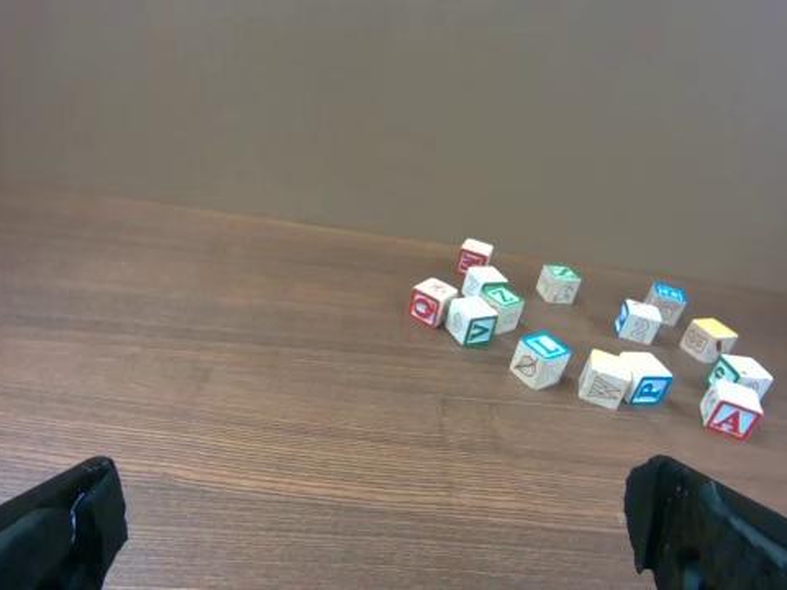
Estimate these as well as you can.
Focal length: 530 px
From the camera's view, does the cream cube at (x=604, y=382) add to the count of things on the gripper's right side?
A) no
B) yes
B) yes

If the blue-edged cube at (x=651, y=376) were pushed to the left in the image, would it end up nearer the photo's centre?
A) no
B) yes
B) yes

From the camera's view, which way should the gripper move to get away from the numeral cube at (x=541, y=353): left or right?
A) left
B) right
A) left

